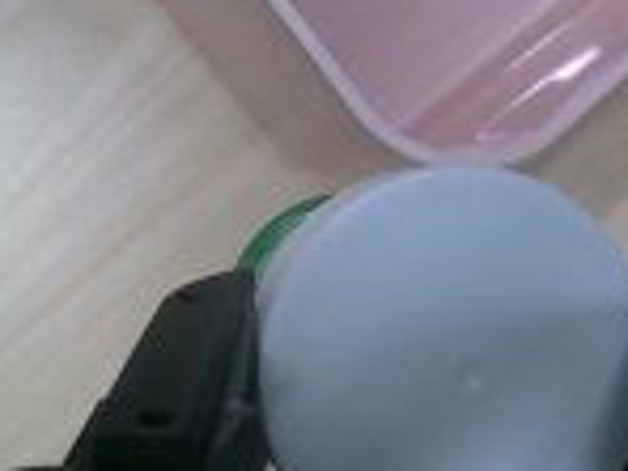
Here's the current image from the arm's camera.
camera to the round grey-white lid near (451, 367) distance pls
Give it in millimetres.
84 mm
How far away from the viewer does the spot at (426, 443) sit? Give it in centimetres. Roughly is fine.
8 cm
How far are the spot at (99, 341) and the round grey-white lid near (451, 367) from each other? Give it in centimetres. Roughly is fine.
21 cm
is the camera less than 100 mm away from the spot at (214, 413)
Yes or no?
yes
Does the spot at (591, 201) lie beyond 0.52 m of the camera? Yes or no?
no
